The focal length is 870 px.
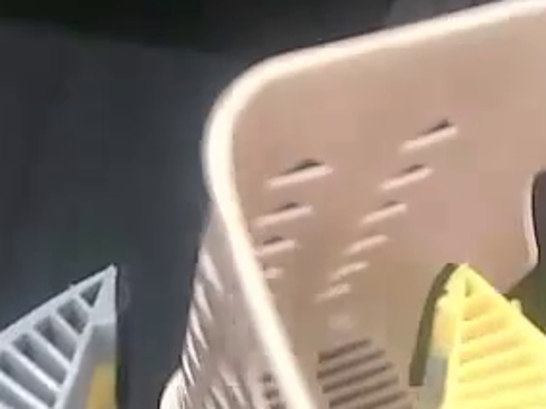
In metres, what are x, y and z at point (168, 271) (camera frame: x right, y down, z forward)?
(-0.032, 0.020, 0.264)

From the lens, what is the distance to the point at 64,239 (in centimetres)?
25.9

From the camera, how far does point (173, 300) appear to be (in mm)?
262

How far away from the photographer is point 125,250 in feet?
0.858

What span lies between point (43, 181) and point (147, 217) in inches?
1.35

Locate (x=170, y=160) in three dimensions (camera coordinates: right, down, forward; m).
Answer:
(-0.033, -0.014, 0.276)

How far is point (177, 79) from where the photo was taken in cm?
29.0

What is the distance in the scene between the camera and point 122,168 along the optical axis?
10.70 inches

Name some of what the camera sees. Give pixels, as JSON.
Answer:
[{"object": "basket", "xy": [427, 75]}]

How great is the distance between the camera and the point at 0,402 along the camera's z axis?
100 millimetres

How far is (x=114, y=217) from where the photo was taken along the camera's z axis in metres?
0.264

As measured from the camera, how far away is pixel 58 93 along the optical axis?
0.917 feet
